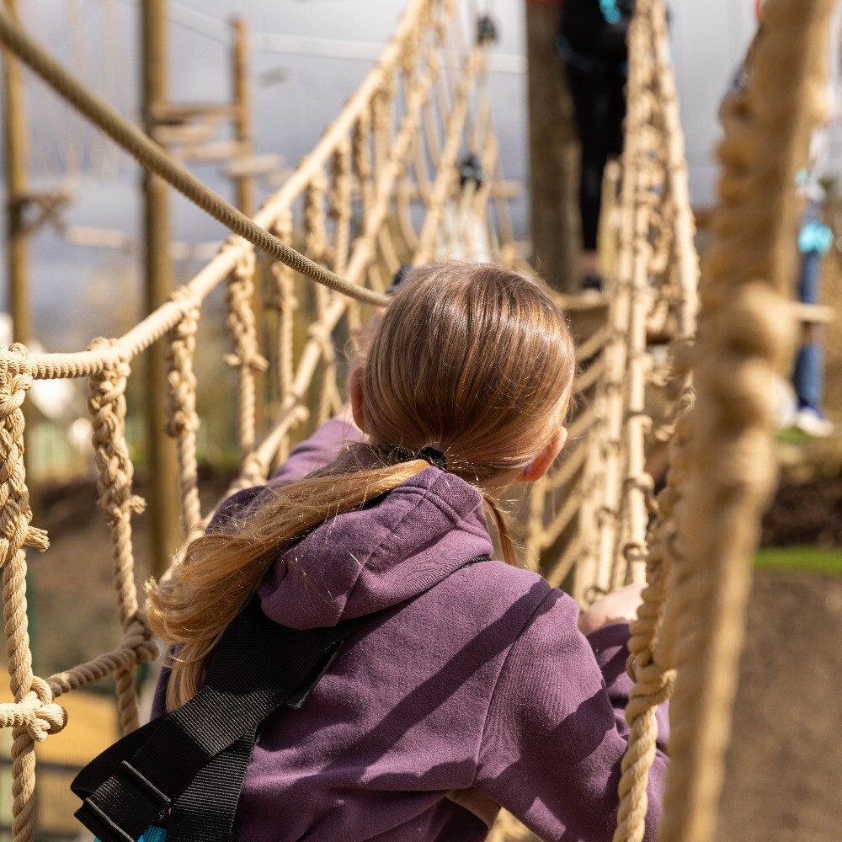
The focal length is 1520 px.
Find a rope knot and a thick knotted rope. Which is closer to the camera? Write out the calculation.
Rope knot: pixel (42, 711), depth ≈ 131.7 cm
Thick knotted rope: pixel (118, 503), depth ≈ 145.2 cm
Depths: 131.7 < 145.2
Closer to the camera: rope knot
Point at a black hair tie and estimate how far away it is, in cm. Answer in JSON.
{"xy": [420, 454], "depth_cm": 128.2}
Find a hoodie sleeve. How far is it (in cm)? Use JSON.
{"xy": [317, 450], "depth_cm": 164.1}
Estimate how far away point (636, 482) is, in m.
1.762
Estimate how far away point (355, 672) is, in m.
1.213
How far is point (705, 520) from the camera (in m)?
0.857
